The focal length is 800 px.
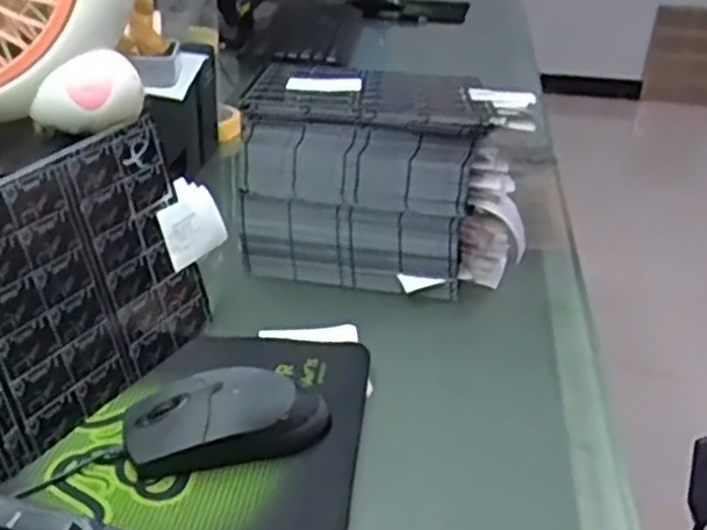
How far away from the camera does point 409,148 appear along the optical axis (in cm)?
58.2

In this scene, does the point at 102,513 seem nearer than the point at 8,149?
Yes

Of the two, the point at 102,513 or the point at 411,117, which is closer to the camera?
the point at 102,513

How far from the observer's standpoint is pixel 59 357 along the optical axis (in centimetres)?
44.8

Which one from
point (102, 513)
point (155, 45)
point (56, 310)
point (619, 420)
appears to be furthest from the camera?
point (619, 420)

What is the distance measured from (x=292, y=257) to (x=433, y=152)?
0.449 feet

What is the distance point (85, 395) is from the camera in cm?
46.6

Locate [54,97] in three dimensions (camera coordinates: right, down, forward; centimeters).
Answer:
(-18.9, -10.6, 50.0)

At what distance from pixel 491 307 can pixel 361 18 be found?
4.222ft

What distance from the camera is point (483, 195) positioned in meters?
0.617

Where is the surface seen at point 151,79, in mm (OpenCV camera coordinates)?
(-162, -149, 638)

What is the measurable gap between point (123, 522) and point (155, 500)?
19 mm

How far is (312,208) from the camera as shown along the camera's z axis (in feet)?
1.989

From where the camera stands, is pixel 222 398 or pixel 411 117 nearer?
pixel 222 398

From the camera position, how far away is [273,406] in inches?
17.52

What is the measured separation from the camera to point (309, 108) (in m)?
0.568

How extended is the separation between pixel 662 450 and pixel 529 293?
1502 millimetres

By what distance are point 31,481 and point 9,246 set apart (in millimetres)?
125

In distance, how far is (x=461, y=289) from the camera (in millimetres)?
621

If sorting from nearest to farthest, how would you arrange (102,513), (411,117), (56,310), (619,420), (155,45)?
(102,513) → (56,310) → (411,117) → (155,45) → (619,420)

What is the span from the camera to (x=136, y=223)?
0.501 meters

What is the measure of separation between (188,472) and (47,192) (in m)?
0.172

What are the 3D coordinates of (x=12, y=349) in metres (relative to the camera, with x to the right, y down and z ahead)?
(-0.181, 0.045, 0.420)
